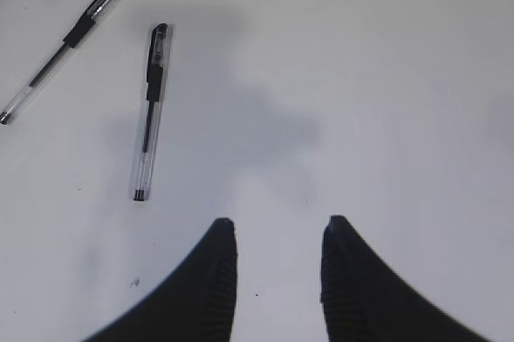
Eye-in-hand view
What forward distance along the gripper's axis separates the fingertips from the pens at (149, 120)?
23.4 centimetres.
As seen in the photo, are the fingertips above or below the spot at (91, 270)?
Above.
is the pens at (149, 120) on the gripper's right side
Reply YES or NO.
NO.
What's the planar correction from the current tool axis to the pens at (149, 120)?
10.1 centimetres left / 6.0 centimetres down.
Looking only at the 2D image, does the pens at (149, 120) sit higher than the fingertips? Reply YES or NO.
YES.
